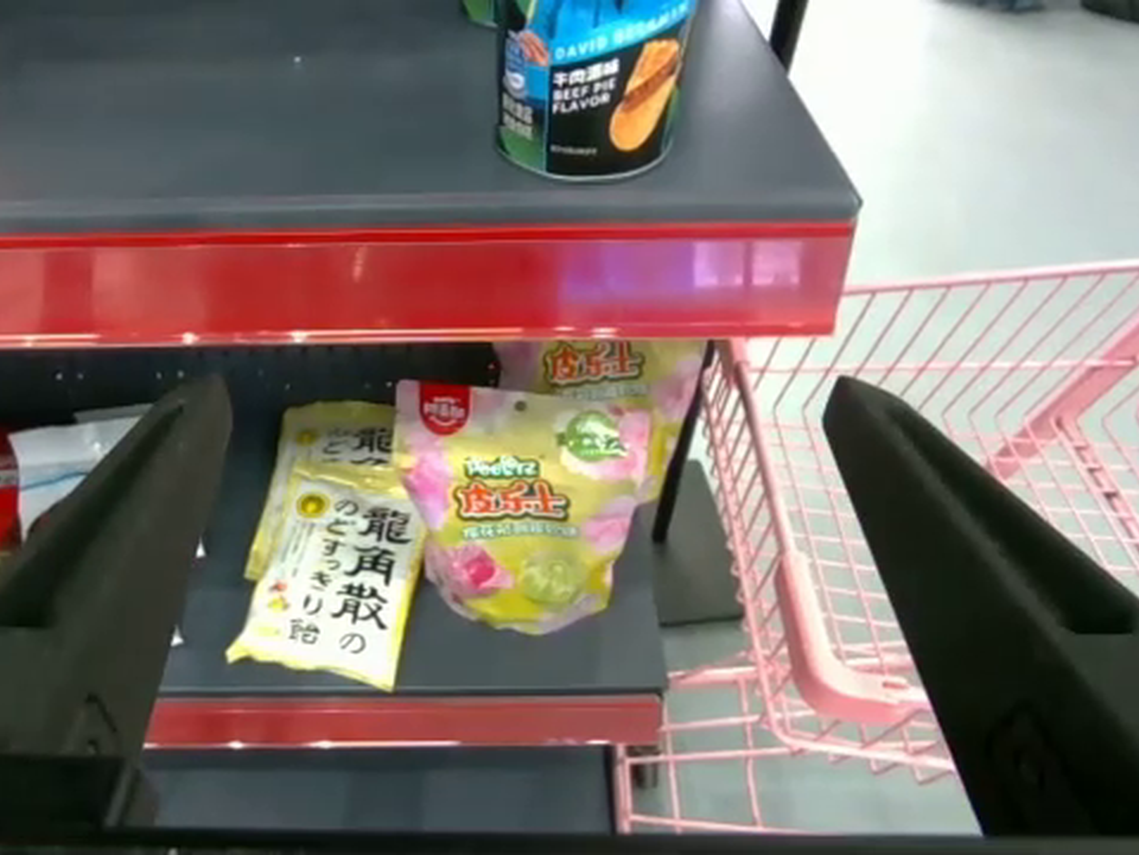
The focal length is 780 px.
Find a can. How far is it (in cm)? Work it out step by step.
Position in the image: (592, 51)
Opposite edges: (501, 90), (677, 90)
Size in pixels = 677 − 501 = 176 px
Actual size ≈ 5.9 cm
Depth = focal length × actual size / size in pixels = 780 × 5.9 / 176 = 26.1 cm
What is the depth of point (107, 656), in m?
0.083
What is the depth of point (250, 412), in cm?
75.8
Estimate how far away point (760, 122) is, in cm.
29.7
